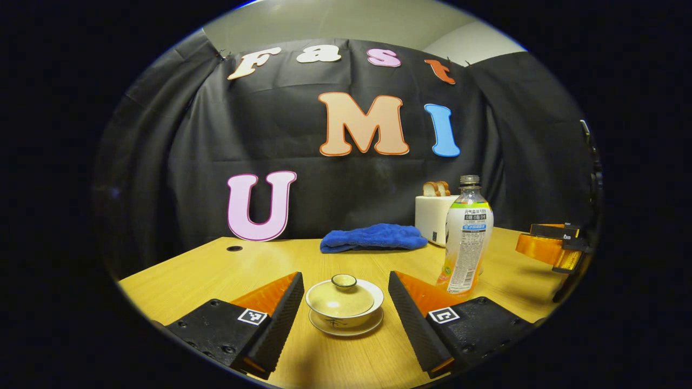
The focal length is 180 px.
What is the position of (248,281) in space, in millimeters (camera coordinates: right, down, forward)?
(-190, 186, 263)

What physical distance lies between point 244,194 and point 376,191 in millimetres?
526

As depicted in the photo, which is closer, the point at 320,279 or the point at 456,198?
the point at 320,279

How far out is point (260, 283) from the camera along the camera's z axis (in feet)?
0.872

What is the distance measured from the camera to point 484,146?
0.656 m

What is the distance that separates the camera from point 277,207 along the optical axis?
614 mm

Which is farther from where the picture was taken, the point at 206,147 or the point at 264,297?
the point at 206,147

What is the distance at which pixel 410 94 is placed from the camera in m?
0.654

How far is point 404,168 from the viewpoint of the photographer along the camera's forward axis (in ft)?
2.182

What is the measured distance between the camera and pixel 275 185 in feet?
2.044

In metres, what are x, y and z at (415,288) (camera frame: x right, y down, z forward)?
(0.053, 0.079, 0.107)

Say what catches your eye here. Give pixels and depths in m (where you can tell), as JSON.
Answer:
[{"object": "wooden table", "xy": [259, 265], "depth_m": 0.358}, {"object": "lidded teacup", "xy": [344, 304], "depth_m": 0.142}, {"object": "water bottle", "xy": [466, 238]}, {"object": "matching saucer", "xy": [348, 332]}]

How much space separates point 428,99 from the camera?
2.146ft

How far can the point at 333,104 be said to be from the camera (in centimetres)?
63.6

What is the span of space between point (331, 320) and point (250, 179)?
64.5 centimetres

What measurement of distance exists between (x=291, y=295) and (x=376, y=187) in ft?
1.990

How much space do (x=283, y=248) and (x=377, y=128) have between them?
0.629m

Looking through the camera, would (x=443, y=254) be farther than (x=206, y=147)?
No
